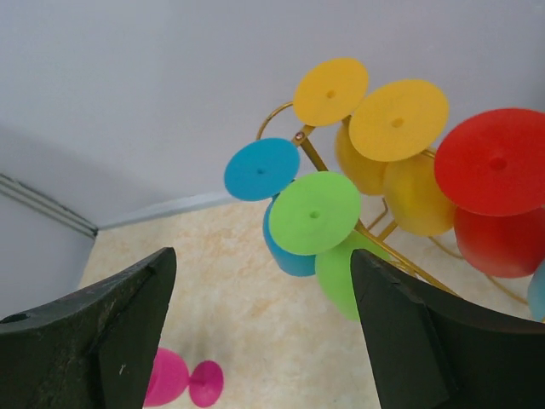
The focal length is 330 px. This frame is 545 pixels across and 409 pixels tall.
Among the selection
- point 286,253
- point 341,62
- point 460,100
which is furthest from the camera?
point 460,100

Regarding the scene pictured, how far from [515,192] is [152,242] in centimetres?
79.2

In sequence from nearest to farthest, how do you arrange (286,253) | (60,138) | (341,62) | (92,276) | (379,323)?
1. (379,323)
2. (341,62)
3. (286,253)
4. (60,138)
5. (92,276)

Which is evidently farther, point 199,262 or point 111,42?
point 199,262

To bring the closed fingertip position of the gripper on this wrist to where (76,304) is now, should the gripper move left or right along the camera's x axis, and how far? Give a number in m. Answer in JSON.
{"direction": "left", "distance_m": 0.046}

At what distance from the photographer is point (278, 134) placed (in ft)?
2.100

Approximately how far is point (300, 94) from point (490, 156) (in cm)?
17.9

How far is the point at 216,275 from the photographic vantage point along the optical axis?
0.699m

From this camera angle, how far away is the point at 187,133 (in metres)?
0.655

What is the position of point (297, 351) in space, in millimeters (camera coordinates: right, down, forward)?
(42, 238, 548)

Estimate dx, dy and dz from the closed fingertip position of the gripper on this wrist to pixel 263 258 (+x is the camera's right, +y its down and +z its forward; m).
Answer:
(-0.014, 0.082, 0.520)

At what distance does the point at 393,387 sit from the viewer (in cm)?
9.8

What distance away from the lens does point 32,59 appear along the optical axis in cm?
52.9

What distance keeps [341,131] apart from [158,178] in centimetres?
56.3

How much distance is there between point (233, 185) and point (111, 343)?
0.228m

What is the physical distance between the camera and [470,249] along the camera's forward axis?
0.992 feet

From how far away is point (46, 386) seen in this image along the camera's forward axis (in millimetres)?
61

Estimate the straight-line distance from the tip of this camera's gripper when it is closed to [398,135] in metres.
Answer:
0.164

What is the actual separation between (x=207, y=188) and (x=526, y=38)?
0.654 m

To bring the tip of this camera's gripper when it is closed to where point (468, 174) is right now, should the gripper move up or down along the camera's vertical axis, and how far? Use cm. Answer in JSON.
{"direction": "up", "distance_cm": 4.2}

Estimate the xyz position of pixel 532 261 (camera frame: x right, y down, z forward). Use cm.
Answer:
(21.4, 4.4, 27.1)

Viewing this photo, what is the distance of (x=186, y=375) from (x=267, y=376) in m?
0.131

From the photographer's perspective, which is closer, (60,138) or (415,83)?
(415,83)

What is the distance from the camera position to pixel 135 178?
79.9 cm

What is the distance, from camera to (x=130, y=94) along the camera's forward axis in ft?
1.903

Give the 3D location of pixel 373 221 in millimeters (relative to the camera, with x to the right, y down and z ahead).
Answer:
(183, 26, 605)

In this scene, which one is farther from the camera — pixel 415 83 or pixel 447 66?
pixel 447 66
